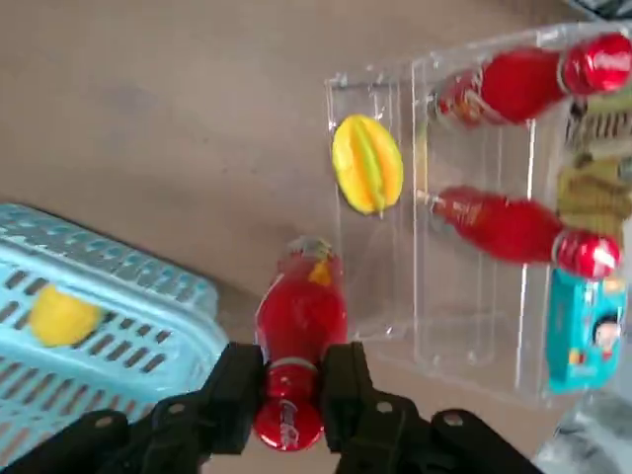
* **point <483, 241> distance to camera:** 297 millimetres
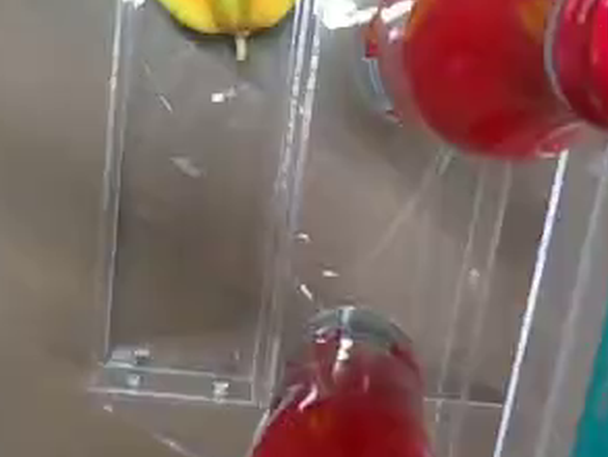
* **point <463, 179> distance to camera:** 383 millimetres
